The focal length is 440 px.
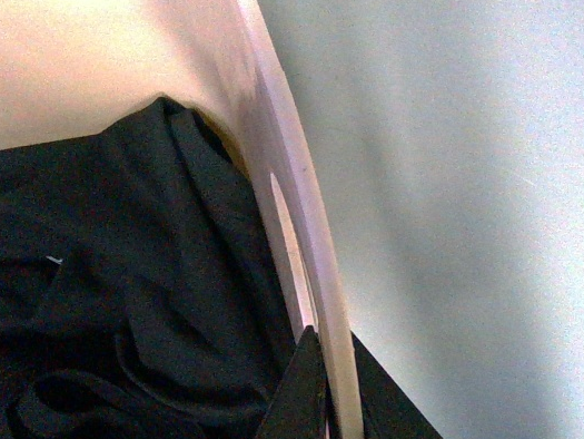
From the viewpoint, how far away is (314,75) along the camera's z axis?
0.29m

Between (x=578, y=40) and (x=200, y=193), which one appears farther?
(x=578, y=40)

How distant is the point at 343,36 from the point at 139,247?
189mm

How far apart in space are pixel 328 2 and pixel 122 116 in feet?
0.53

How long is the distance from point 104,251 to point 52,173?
46 millimetres

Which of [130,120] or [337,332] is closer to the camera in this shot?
[337,332]

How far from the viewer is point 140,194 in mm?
208

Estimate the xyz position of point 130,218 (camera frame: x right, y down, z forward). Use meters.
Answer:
(-0.076, 0.000, 0.207)

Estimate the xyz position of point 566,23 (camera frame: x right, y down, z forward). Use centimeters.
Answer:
(18.0, -12.8, 29.8)

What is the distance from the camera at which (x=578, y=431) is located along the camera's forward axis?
0.30 metres

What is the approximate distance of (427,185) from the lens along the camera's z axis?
29.6 centimetres

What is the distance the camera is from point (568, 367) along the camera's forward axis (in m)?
0.30

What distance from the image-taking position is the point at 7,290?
0.22 metres

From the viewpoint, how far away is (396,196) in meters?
0.29

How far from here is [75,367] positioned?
0.22 meters

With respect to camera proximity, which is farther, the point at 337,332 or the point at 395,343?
the point at 395,343

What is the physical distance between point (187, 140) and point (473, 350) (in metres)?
0.23

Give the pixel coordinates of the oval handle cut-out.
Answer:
(283, 215)
